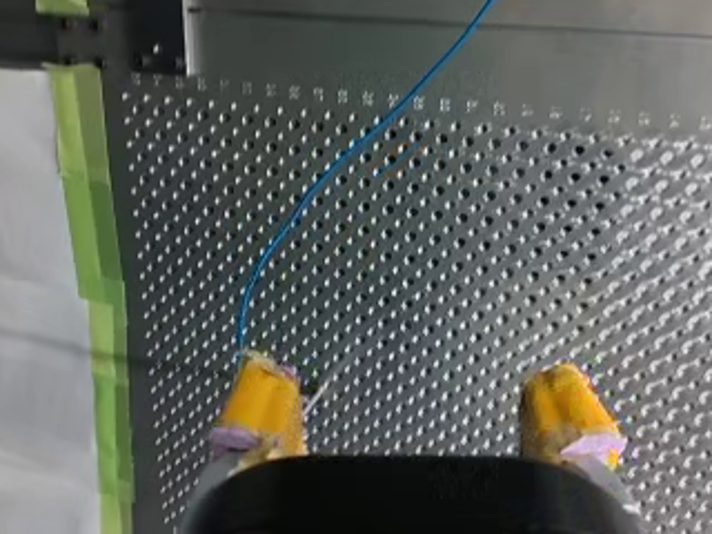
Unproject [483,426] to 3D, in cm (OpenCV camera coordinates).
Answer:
(11.0, 13.8, 56.9)

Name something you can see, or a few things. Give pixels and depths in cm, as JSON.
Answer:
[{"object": "green tape", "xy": [96, 277], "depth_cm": 65.0}]

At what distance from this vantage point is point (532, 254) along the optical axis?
508 mm

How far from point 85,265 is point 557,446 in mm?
614

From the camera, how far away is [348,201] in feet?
1.781

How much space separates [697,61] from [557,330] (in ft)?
0.708

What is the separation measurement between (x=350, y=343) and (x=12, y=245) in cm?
34.8

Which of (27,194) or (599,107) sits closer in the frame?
(599,107)

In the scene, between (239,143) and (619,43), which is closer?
(619,43)

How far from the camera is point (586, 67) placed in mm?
454

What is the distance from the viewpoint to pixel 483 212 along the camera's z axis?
0.510 meters

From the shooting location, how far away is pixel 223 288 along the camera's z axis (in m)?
0.610

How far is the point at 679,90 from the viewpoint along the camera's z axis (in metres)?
0.439

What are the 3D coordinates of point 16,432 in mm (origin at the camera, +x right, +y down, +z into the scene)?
(-377, 185, 774)

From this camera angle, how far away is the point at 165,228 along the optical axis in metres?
0.607

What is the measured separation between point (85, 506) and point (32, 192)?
0.355 m

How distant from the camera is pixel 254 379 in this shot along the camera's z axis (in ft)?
0.418

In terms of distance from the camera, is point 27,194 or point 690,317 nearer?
point 690,317
